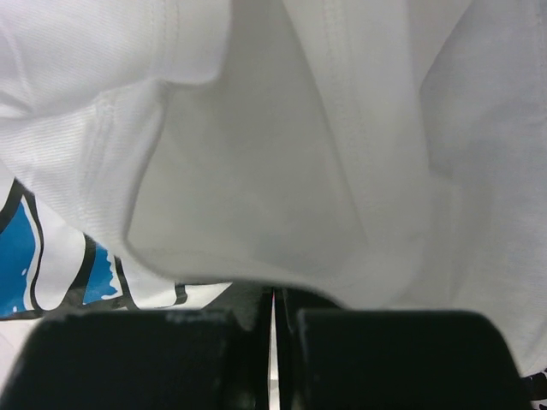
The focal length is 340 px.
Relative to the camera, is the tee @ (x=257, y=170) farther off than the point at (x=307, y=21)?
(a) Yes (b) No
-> a
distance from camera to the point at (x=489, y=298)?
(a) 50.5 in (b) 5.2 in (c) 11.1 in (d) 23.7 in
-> b
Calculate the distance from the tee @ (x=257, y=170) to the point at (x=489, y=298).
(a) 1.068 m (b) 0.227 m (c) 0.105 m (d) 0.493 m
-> c
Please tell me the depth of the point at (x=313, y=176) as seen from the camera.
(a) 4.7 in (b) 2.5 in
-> a
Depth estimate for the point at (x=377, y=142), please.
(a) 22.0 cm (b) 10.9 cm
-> b
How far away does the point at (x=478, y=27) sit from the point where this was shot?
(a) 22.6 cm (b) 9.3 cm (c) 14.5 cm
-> b
